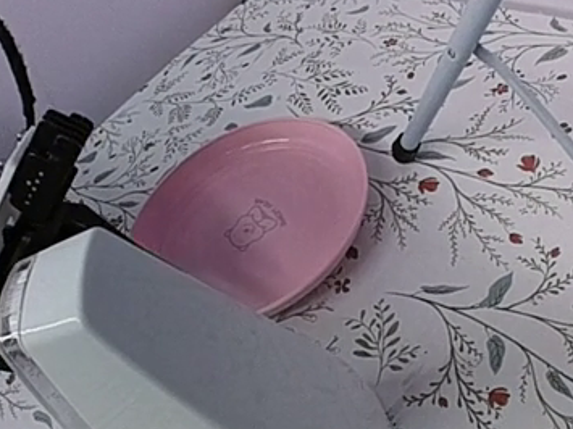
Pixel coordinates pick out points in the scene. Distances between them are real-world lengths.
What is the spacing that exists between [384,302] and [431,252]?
45 mm

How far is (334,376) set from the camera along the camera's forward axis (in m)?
0.231

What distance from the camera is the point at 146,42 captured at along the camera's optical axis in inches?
29.15

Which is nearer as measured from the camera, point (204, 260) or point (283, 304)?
point (283, 304)

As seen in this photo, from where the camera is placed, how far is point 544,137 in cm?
36.8

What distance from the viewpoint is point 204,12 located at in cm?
78.4

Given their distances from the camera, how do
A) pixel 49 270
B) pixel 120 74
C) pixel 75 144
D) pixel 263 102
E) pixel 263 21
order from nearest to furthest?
pixel 49 270, pixel 75 144, pixel 263 102, pixel 263 21, pixel 120 74

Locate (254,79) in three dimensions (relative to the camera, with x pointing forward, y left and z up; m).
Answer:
(0.577, 0.034, 0.144)

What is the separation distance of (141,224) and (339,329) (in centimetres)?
19.8

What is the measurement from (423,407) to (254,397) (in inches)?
5.46

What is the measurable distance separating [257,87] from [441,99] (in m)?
0.297

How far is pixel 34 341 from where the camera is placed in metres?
0.139

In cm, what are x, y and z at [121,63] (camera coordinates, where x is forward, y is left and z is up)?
(72.7, 22.8, 21.2)

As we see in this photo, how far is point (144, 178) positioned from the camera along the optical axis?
0.538m

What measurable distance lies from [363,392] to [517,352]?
96 mm

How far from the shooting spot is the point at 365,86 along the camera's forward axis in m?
0.489

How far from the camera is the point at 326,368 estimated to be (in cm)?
22.8

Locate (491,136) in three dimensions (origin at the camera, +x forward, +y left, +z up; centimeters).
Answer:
(39.0, -15.3, 5.8)

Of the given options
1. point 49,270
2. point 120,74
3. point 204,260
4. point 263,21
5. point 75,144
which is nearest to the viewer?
point 49,270

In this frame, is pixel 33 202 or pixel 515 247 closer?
pixel 33 202

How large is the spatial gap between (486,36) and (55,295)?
1.482ft

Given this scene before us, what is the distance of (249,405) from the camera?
0.178 metres

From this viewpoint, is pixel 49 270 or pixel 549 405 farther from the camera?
pixel 549 405
